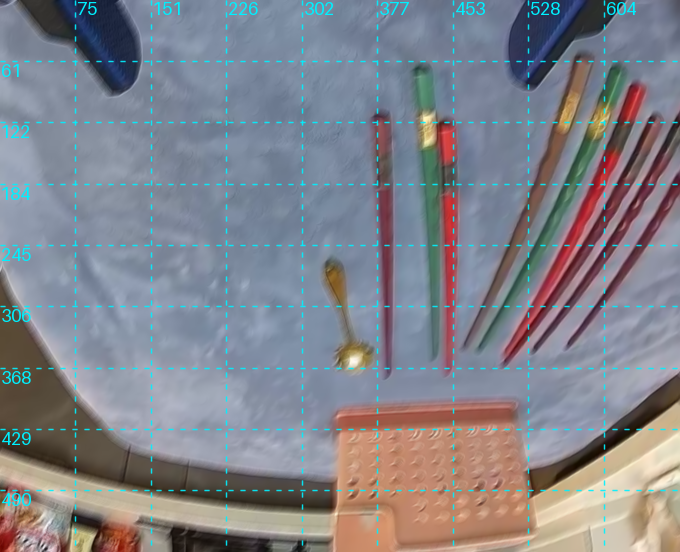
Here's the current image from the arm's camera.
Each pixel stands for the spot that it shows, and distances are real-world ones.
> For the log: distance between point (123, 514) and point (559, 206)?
949 mm
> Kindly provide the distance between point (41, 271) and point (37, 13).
274 mm
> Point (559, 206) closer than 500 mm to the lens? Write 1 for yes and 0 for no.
1
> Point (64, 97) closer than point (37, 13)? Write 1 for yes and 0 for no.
0
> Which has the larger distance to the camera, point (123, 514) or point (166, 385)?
Point (123, 514)
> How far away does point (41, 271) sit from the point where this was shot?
284 mm
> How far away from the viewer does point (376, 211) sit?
244 mm
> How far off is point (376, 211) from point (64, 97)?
176 mm
